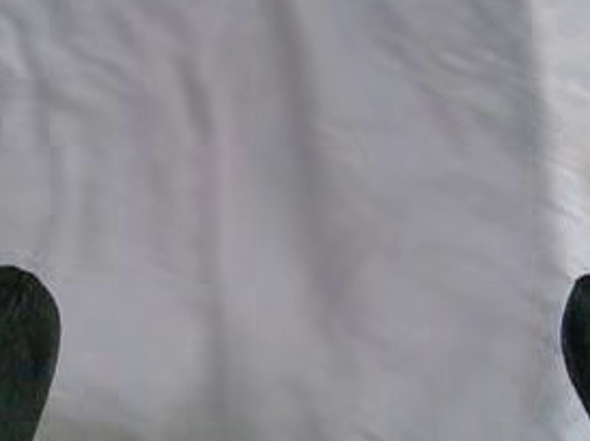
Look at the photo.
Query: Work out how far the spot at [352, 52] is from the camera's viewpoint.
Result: I'd say 79.9 centimetres.
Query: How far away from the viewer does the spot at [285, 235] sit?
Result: It's 56.7 centimetres away.
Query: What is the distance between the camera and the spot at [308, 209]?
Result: The depth is 58.4 centimetres.
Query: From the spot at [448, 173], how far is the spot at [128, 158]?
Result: 24.0 centimetres
